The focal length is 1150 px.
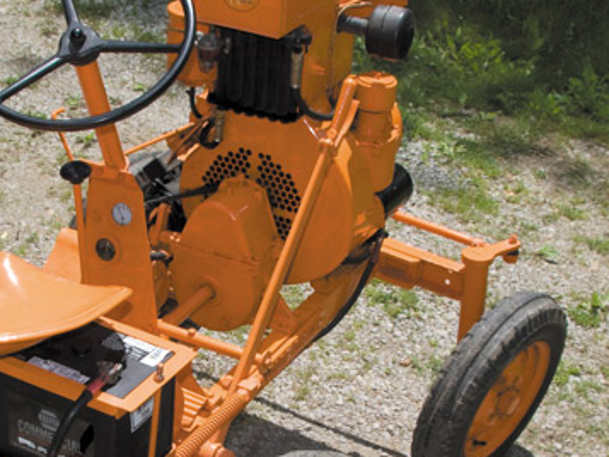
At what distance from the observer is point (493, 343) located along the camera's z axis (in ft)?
14.8

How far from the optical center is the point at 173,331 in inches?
149

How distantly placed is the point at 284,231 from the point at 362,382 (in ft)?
4.22

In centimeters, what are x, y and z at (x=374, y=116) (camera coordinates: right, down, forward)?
(25, -40, 430)

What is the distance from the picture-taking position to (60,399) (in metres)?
2.80

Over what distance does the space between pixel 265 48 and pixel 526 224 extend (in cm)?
315

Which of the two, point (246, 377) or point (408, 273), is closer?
point (246, 377)

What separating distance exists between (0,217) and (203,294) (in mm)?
2314

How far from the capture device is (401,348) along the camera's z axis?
5616mm

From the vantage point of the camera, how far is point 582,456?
5.10m

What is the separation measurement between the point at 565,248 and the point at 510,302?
6.76ft

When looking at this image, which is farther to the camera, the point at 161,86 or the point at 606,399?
the point at 606,399

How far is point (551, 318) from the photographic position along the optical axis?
4801mm

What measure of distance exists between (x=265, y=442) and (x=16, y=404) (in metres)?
2.18

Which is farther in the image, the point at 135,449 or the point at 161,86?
the point at 161,86

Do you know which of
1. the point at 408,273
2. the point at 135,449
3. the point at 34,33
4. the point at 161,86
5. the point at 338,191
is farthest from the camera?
the point at 34,33

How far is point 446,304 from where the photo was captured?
6.02 metres

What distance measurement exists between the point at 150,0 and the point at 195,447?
6.38 meters

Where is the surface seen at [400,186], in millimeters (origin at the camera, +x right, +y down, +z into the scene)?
(390, -166, 4820)

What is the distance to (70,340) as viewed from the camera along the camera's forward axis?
2.84 meters

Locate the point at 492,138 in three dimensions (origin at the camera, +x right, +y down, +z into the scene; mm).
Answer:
(1224, -575, 7743)

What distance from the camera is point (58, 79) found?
804cm

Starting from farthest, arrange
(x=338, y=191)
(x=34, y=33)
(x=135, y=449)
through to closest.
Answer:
(x=34, y=33), (x=338, y=191), (x=135, y=449)
